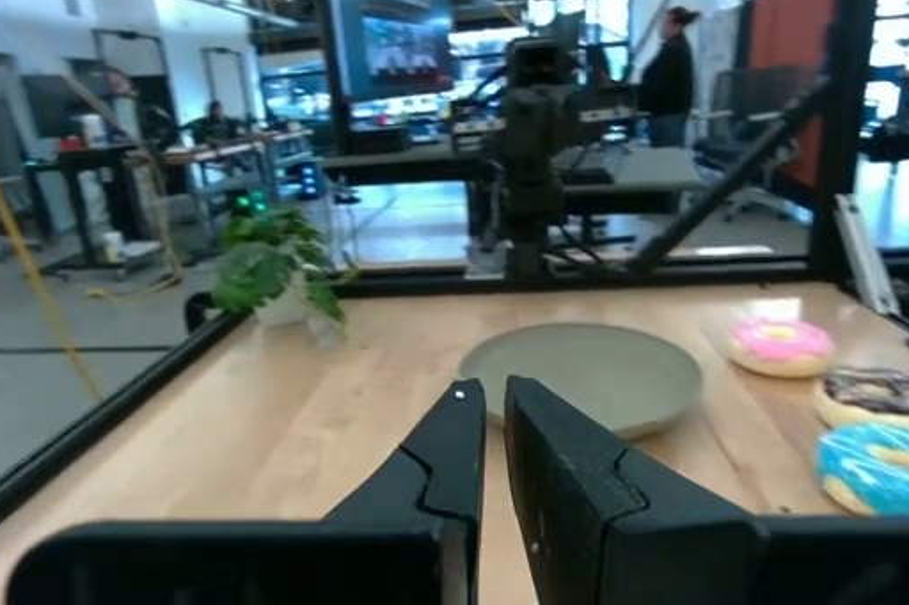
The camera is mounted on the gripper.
Should the gripper go up or down in the onboard camera view so it's aimed squarely at the chocolate donut at (881,394)? down
How would you describe where the blue mini donut at (893,471) is, relative to the fingers, on all three gripper axes? Answer in millimetres. Digits only. Use signs: + is left and up and forward. [-254, -154, +177]
how far the grey plate at (625,375) from gripper fingers
Answer in millimetres. Digits only. 421
